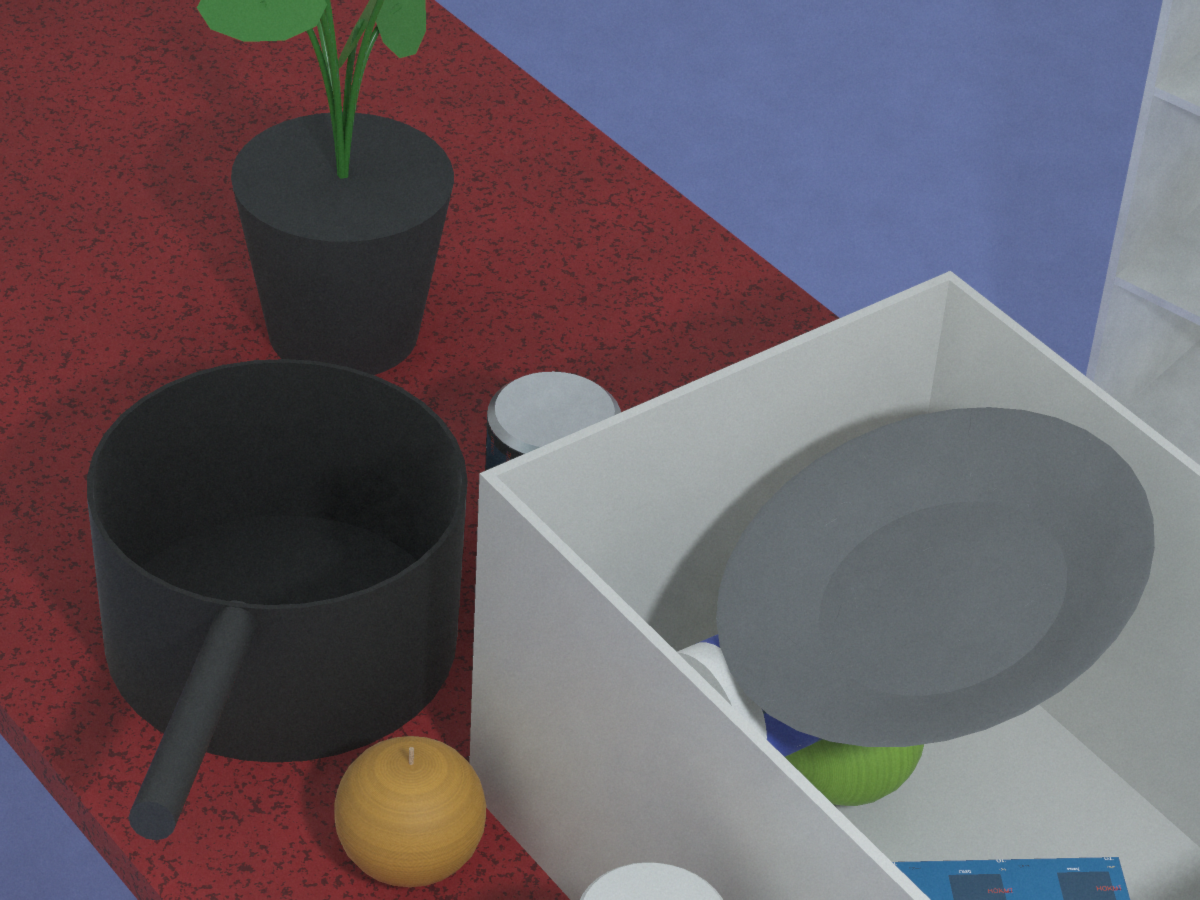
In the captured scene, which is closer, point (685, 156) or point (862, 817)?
point (862, 817)

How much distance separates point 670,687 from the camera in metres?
1.34

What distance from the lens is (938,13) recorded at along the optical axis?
383.2 cm

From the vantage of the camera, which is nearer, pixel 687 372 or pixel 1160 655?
pixel 1160 655

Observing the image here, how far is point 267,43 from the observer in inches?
82.52

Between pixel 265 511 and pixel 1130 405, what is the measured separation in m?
1.14

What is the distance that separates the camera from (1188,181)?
2505mm

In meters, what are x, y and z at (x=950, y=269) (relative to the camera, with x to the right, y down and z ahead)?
(0.402, -0.207, 3.416)

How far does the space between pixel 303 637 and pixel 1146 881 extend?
0.45 meters

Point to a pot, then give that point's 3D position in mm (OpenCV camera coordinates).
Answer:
(274, 530), at (-186, 46, 1707)

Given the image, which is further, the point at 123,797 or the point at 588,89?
the point at 588,89

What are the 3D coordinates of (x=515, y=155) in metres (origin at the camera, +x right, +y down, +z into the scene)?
(-0.057, -0.198, 2.009)

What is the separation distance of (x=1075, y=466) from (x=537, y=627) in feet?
0.89

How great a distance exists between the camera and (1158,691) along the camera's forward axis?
154.2 centimetres

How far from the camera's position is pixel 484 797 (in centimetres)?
150.8

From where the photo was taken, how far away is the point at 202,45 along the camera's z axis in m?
2.09

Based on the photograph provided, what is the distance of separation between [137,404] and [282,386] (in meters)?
0.09

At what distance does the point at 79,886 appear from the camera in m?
2.65
